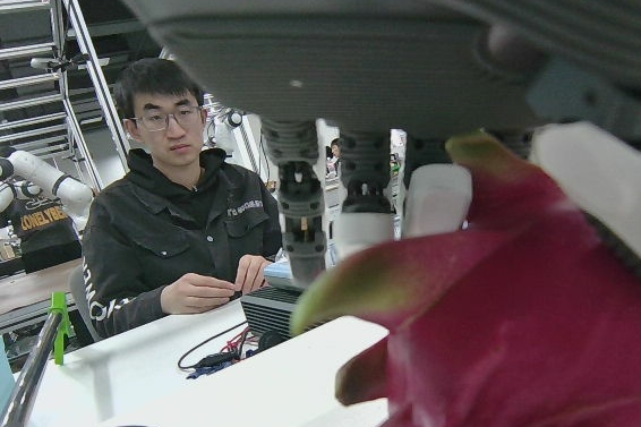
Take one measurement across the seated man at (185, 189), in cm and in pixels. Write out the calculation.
True span ≈ 41.1 cm
Edge pixels: (93, 201), (260, 180)
Apparent span = sqrt((260 - 93)^2 + (201 - 180)^2) = 168 px
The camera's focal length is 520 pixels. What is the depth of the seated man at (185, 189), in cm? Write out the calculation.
Depth = focal length * true span / apparent span = 520 * 41.1 / 168 = 127.2 cm
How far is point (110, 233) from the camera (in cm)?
121.3
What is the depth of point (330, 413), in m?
0.264
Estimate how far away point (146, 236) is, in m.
1.235
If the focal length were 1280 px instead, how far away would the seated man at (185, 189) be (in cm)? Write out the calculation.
Depth = focal length * true span / apparent span = 1280 * 41.1 / 168 = 313.1 cm
